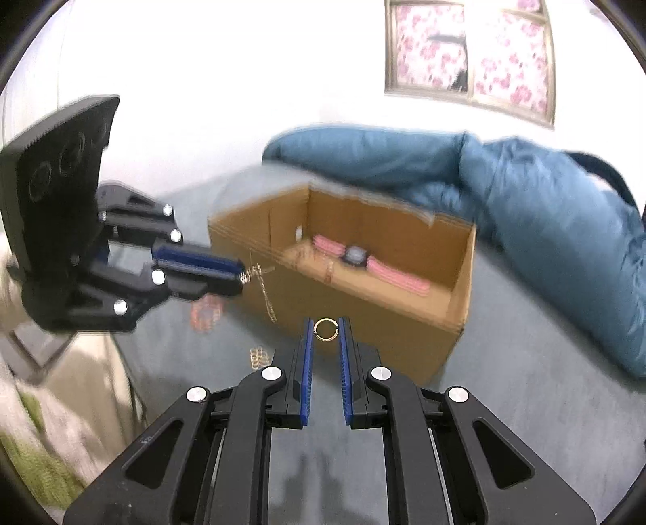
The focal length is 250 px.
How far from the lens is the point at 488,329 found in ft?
0.960

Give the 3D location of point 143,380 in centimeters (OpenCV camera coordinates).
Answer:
(-20.7, 12.7, 20.0)

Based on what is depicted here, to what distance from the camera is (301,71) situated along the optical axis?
1.654 m

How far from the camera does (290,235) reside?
1.362ft

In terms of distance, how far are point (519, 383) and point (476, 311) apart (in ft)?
0.441

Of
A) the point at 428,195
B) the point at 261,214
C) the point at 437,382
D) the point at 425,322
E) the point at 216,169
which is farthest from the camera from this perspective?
the point at 216,169

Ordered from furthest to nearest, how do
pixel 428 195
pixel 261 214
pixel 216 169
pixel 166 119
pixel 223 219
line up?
pixel 216 169
pixel 166 119
pixel 428 195
pixel 261 214
pixel 223 219

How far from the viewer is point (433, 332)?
164 millimetres

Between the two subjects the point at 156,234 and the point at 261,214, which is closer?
the point at 156,234

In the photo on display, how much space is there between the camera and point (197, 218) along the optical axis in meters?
0.535

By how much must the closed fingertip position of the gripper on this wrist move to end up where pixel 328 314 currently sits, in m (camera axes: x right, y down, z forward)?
(-0.001, 0.005, 0.086)

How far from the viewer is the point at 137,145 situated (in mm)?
994

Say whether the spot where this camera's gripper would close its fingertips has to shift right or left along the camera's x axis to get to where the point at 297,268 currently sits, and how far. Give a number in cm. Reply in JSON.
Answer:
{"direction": "left", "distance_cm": 2.8}

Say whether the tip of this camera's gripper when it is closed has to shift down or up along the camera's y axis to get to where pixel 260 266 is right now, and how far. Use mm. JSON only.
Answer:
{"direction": "up", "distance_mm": 37}

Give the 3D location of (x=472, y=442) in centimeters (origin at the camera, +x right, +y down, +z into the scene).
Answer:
(3.5, 4.4, 4.3)

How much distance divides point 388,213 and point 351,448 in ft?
1.040

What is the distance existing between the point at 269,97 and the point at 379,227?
70.40 inches

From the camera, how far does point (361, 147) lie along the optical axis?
0.703 meters

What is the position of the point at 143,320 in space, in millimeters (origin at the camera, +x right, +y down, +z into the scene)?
(-252, 73, 265)

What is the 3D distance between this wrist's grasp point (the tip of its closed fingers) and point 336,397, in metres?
0.125

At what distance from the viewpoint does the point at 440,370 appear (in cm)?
24.3

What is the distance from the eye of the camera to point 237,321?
28.9 centimetres

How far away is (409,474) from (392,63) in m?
2.296

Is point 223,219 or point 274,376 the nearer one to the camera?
point 274,376

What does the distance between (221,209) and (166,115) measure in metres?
1.127

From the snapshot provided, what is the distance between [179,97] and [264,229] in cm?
144.8

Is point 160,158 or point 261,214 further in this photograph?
point 160,158
